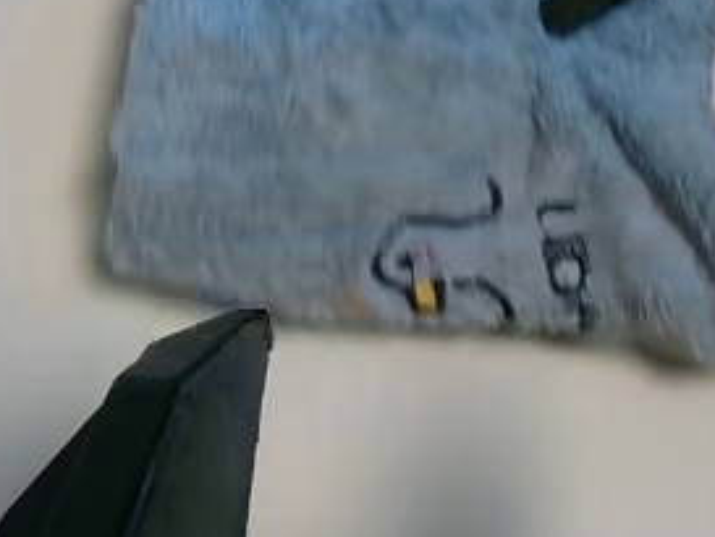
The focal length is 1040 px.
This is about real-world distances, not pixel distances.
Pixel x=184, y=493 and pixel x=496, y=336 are 127 mm apart.
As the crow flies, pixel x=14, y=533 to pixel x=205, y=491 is 21 mm.
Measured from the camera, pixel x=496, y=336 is 216 mm away.
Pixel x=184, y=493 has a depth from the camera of 97 mm.
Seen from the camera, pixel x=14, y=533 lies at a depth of 86 mm.
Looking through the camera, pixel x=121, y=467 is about 91 mm away.
